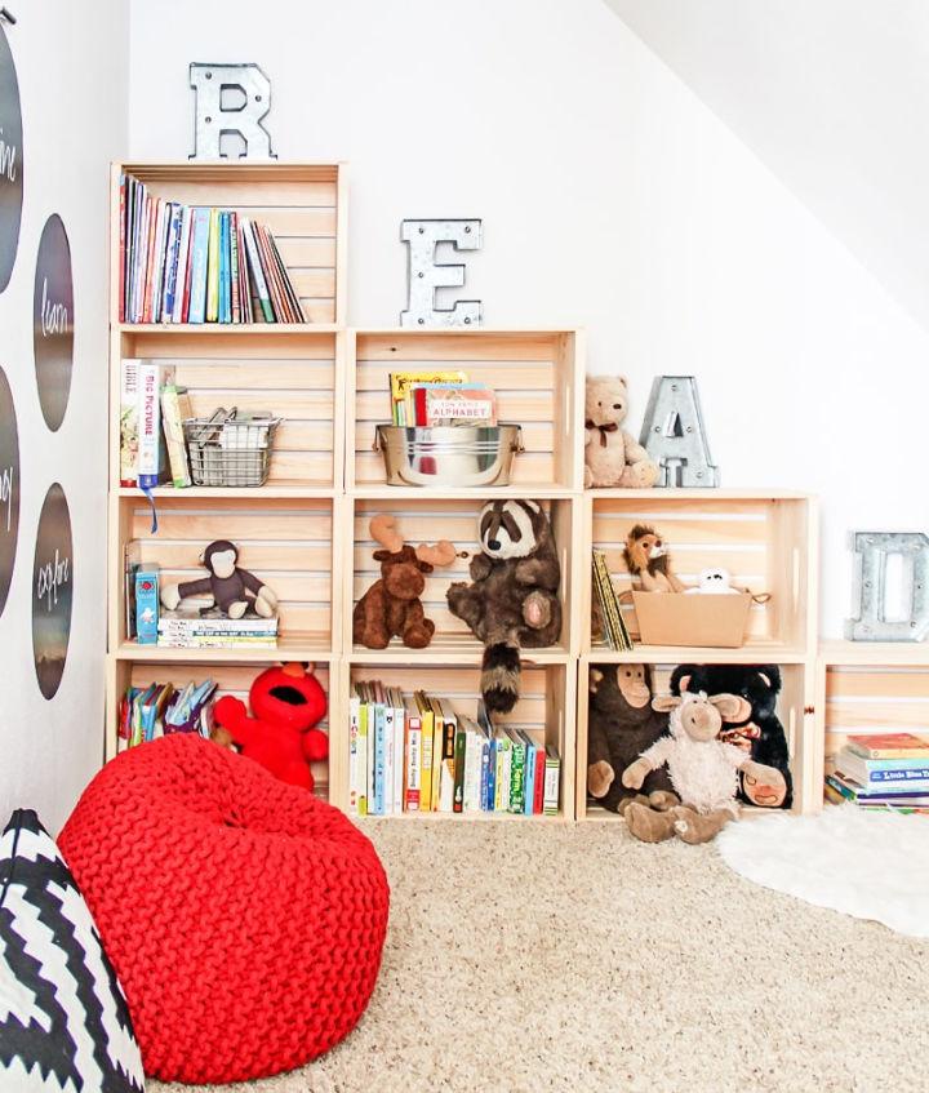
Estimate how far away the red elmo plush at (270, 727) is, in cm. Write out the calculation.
Opposite edges: (306, 663), (306, 791)
Physical span ≈ 28.1 cm
Span in the image = 791 - 663 = 128 px
Focal length ≈ 1130 px
Depth = focal length * physical span / span in the image = 1130 * 28.1 / 128 = 248.1 cm
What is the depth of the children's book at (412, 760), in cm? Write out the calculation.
Opposite edges: (414, 697), (411, 812)
Physical span ≈ 24.8 cm
Span in the image = sqrt((414 - 411)^2 + (812 - 697)^2) = 115 px
Depth = focal length * physical span / span in the image = 1130 * 24.8 / 115 = 243.7 cm
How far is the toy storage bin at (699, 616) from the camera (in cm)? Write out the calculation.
Opposite edges: (635, 619), (751, 620)
Physical span ≈ 25.1 cm
Span in the image = sqrt((751 - 635)^2 + (620 - 619)^2) = 116 px
Depth = focal length * physical span / span in the image = 1130 * 25.1 / 116 = 244.5 cm
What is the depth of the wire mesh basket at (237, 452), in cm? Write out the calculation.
Opposite edges: (184, 429), (278, 429)
Physical span ≈ 19.9 cm
Span in the image = 278 - 184 = 94 px
Depth = focal length * physical span / span in the image = 1130 * 19.9 / 94 = 239.2 cm
